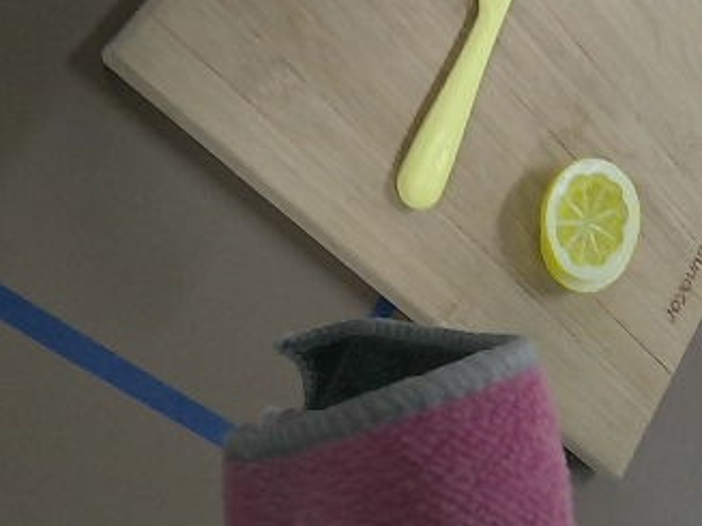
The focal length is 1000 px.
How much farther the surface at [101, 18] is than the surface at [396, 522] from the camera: 0.193 m.
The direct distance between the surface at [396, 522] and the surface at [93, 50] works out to 0.248 m.
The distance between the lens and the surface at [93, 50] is 0.365 m.
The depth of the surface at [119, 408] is 0.383 m.
